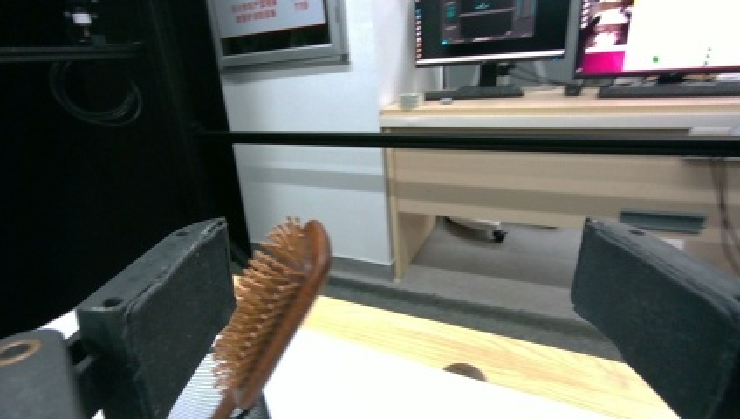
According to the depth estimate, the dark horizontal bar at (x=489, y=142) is 0.98 metres from the camera.
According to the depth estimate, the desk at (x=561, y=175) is 1.23 metres from the camera.
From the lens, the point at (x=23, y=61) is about 1.05 metres away.
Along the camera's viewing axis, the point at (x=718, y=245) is 1.12 metres out.
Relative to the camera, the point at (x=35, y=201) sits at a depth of 1.17 metres.
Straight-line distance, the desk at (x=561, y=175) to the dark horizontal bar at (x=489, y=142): 0.40 metres.
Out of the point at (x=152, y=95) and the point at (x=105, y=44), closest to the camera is the point at (x=105, y=44).
